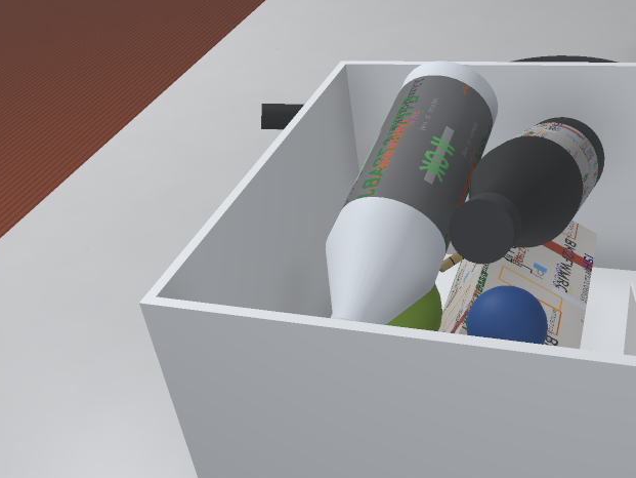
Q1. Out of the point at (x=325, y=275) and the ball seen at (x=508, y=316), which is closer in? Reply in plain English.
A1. That would be the ball seen at (x=508, y=316).

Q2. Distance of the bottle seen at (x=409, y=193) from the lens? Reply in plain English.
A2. That's 0.455 meters.

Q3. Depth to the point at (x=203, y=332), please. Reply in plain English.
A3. 0.384 meters, roughly.

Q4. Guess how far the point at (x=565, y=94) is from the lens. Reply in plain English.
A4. Somewhere near 0.562 meters.

